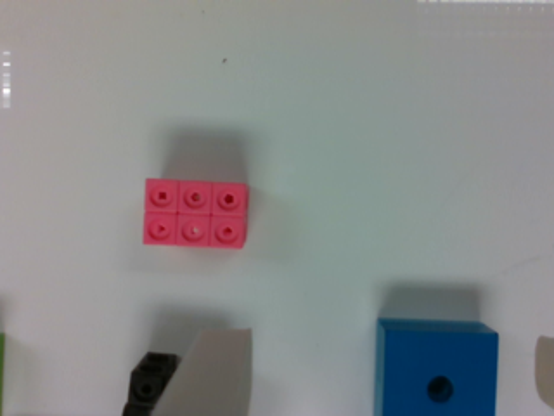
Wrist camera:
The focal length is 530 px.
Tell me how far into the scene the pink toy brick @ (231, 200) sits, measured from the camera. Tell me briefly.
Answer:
Looks like 315 millimetres.
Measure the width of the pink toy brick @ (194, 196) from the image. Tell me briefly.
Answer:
Around 18 millimetres across.
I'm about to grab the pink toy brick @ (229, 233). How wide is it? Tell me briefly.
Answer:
20 millimetres wide.
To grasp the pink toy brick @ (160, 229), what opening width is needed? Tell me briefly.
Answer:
I'd put it at 18 millimetres.
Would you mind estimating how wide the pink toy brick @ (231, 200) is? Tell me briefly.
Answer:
I'd say 20 millimetres.
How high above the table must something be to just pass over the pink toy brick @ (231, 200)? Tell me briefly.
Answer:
Its top is 33 millimetres up.
